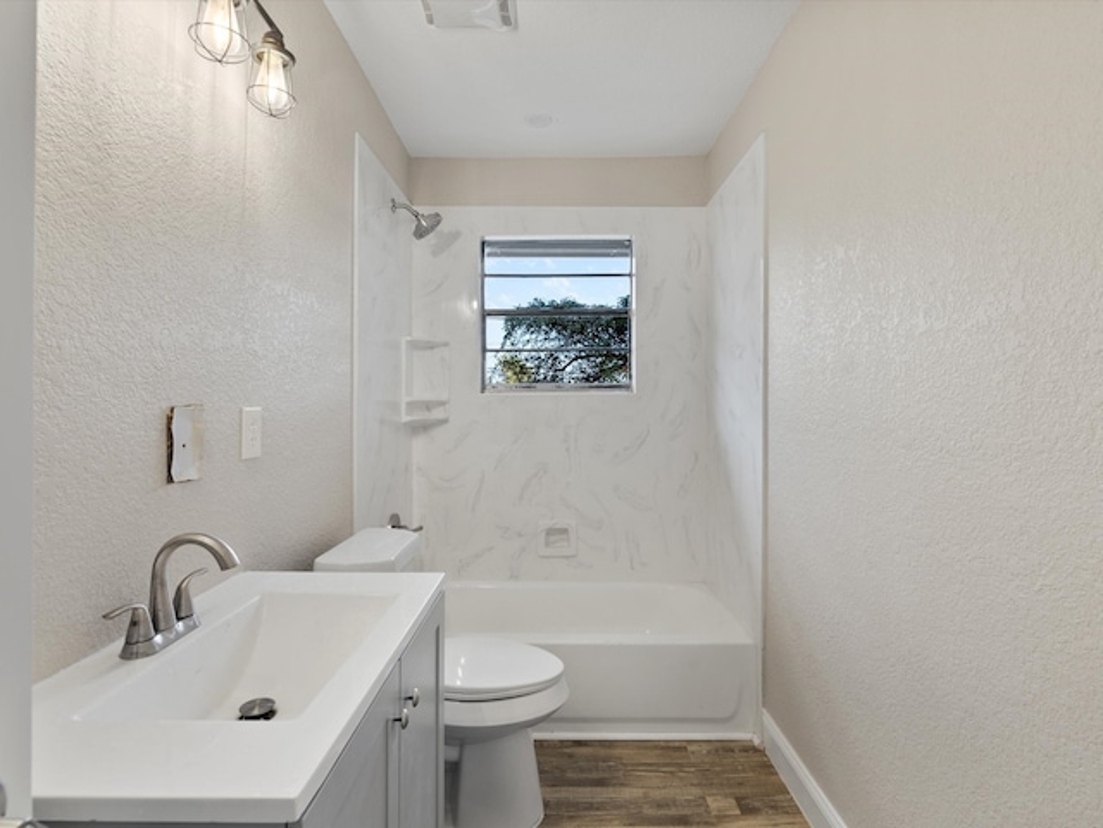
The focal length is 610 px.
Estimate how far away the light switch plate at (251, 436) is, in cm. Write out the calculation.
Endpoints: (251, 406), (251, 459)
Actual span ≈ 12.3 cm
Span in the image = 459 - 406 = 53 px
Distance = focal length × actual span / span in the image = 610 × 12.3 / 53 = 141.6 cm
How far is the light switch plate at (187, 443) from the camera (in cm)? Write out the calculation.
Endpoints: (185, 405), (185, 482)
Actual span ≈ 14.9 cm
Span in the image = 482 - 405 = 77 px
Distance = focal length × actual span / span in the image = 610 × 14.9 / 77 = 118.0 cm
